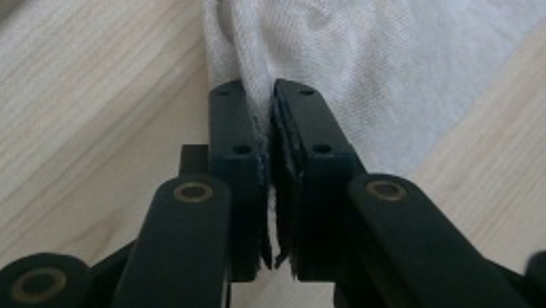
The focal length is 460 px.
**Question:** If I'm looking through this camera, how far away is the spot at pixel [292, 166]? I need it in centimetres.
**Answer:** 8.4 centimetres.

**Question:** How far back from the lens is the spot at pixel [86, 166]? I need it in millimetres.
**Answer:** 108 millimetres.

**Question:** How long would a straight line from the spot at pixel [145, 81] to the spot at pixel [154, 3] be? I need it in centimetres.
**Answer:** 1.9 centimetres.

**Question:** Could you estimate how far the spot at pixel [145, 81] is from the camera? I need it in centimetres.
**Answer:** 11.1 centimetres.

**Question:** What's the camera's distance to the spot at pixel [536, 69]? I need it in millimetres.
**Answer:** 151 millimetres.

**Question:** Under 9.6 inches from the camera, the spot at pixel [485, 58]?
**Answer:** Yes.

